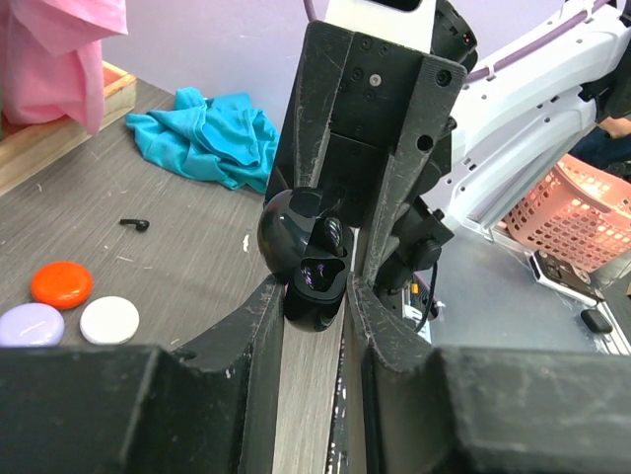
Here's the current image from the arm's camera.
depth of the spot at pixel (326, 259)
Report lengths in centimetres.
About 13.7 centimetres.
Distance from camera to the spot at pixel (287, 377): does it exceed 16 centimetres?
yes
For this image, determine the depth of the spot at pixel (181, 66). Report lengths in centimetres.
It's 70.2 centimetres away.
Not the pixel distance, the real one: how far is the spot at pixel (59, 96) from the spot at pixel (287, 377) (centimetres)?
Estimated: 37.6 centimetres.
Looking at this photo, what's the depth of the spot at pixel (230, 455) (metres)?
Close to 0.066 metres.
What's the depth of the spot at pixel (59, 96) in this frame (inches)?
Roughly 15.5 inches.
